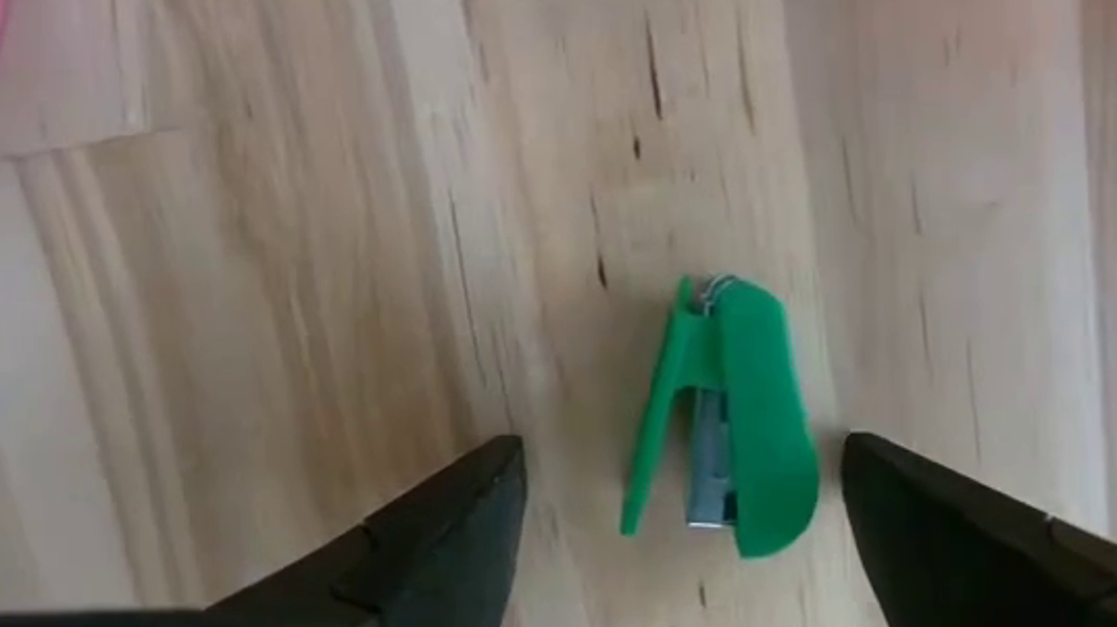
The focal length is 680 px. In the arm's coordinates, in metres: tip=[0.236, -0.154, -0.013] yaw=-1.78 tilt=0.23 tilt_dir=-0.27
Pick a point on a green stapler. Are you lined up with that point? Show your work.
Green stapler: at (728, 415)
Where the gripper would land: (696, 459)
Gap right in the image ~ 0.003 m
Gap up in the image ~ 0.009 m
Image right, in the arm's axes = (cos(yaw), sin(yaw)) = (cos(-1.78), sin(-1.78)) = (-0.208, -0.978)
Image up, in the arm's axes = (-sin(yaw), cos(yaw)) = (0.978, -0.208)
Move = gap right * image right + gap up * image up = 0.003 * (-0.208, -0.978) + 0.009 * (0.978, -0.208) = (0.008, -0.005) m
Target = tip + move = (0.236, -0.154) + (0.008, -0.005) = (0.244, -0.159) m
Distance to move = sqrt(0.008**2 + (-0.005)**2) = 0.009 m
Lined up (within 0.02 m)? 0.009 < 0.02, so yes
